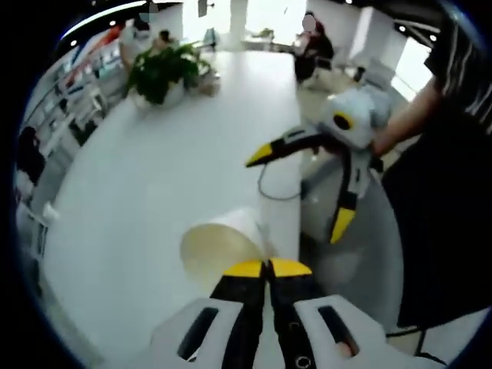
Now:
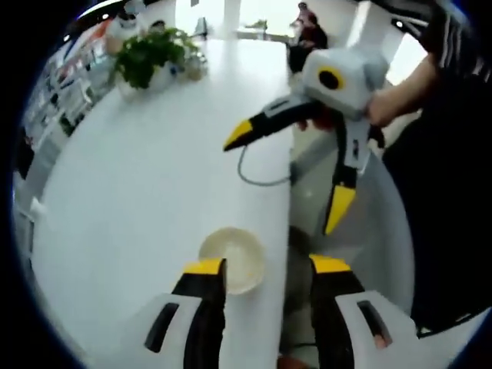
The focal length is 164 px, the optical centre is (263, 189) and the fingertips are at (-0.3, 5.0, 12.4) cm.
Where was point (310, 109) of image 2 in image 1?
[323, 139]
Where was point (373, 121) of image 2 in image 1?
[375, 151]
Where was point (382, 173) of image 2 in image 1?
[380, 193]
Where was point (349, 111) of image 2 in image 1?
[355, 148]
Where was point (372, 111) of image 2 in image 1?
[375, 144]
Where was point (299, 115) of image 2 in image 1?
[312, 143]
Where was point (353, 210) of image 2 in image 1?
[353, 225]
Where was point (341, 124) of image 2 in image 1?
[347, 156]
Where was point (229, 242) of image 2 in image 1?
[247, 247]
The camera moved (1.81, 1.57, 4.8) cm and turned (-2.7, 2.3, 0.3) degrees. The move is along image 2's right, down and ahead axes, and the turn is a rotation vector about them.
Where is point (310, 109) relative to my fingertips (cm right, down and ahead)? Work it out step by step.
Match in image 1: (323, 139)
Lens distortion: too large to triangulate
Estimated depth ≈ 18.2 cm
Right of the camera ≈ 5.9 cm
Down from the camera ≈ -10.0 cm
Offset = (right, down, depth) - fingertips = (5.9, -10.0, 18.2) - (-0.3, 5.0, 12.4) = (6.2, -15.0, 5.8) cm
Would the fingertips close on that exact spot? no
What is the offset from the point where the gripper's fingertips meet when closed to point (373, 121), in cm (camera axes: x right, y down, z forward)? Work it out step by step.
Match in image 1: (375, 151)
Lens distortion: too large to triangulate
Estimated depth ≈ 15.0 cm
Right of the camera ≈ 12.9 cm
Down from the camera ≈ -8.0 cm
Offset = (right, down, depth) - fingertips = (12.9, -8.0, 15.0) - (-0.3, 5.0, 12.4) = (13.2, -13.0, 2.6) cm
Would the fingertips close on that exact spot? no
